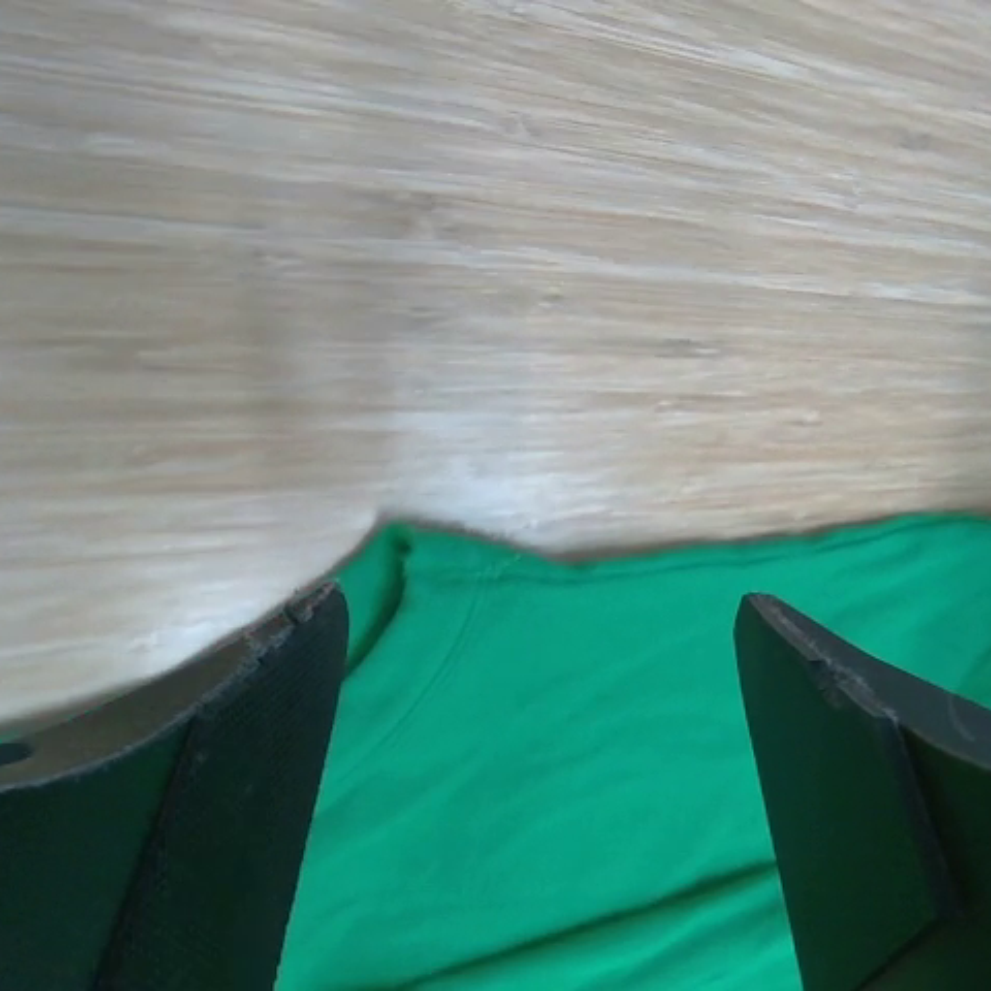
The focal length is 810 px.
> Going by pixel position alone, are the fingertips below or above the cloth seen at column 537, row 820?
Above.
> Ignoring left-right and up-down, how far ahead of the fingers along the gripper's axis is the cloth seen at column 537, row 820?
0.2 in.
